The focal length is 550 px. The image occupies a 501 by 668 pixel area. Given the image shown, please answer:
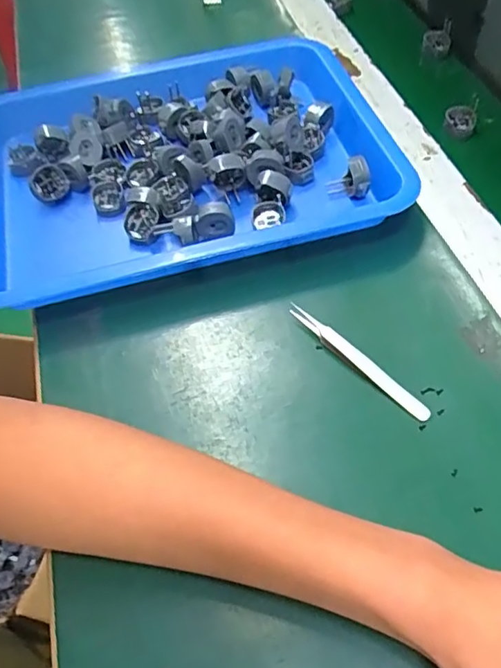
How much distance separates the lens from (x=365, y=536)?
23.2 centimetres

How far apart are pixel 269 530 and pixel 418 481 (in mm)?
108

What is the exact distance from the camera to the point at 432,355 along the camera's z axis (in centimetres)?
34.2

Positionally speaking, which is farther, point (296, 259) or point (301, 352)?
point (296, 259)

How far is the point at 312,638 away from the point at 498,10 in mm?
1243

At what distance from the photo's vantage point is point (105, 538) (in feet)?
0.822

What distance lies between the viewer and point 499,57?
121.0 centimetres

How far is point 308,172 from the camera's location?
1.506ft

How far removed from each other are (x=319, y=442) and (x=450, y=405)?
0.080m

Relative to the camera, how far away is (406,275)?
38.8 cm

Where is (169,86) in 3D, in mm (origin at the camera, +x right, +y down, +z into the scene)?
(-73, -224, 533)

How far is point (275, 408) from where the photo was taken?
33.1cm

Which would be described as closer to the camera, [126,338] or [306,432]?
[306,432]

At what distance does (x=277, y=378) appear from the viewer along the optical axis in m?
0.342

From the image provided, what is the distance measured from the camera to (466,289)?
0.368 metres

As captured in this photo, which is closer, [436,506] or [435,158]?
[436,506]

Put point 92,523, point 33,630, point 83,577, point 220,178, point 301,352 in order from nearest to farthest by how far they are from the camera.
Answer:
point 92,523 < point 83,577 < point 301,352 < point 220,178 < point 33,630

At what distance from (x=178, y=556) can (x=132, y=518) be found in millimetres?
30

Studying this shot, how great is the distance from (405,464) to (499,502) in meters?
0.052

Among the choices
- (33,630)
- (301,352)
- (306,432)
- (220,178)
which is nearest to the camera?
(306,432)

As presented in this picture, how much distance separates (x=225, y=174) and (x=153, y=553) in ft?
0.970

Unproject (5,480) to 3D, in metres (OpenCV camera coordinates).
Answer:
(-0.111, 0.067, 0.249)

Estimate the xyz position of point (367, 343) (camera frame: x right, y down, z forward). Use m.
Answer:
(0.077, 0.007, 0.359)
